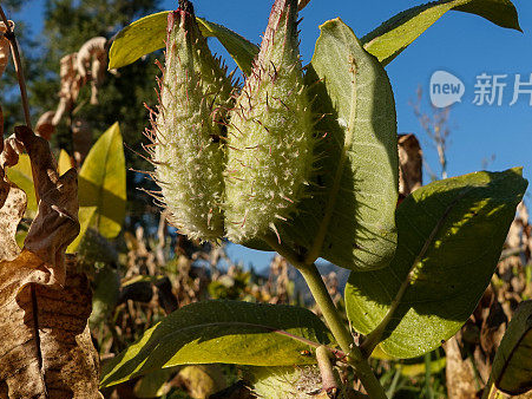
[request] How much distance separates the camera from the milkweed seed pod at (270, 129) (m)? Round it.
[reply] The camera is 0.34 metres from the milkweed seed pod at (270, 129).
